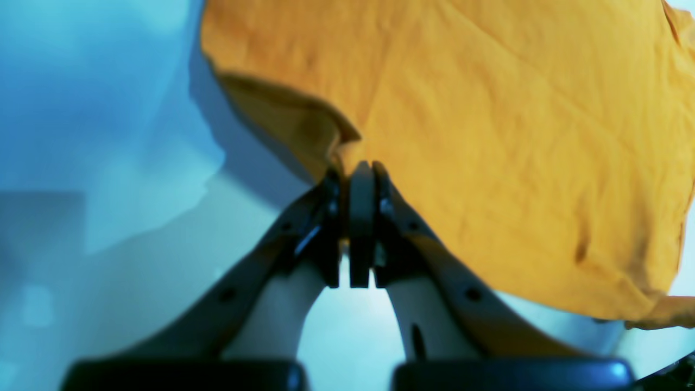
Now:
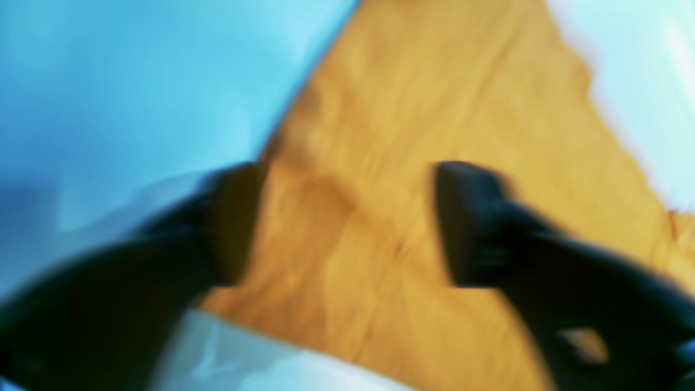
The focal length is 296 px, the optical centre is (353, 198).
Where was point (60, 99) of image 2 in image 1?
out of view
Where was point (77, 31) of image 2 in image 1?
out of view
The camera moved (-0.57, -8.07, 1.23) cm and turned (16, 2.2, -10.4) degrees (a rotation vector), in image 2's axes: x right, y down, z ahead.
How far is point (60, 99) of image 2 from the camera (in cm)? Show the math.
Match in image 1: out of view, so can't triangulate
Depth by eye ≈ 12.0 cm
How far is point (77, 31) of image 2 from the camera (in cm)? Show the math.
Match in image 1: out of view, so can't triangulate
Depth by eye ≈ 12.2 cm
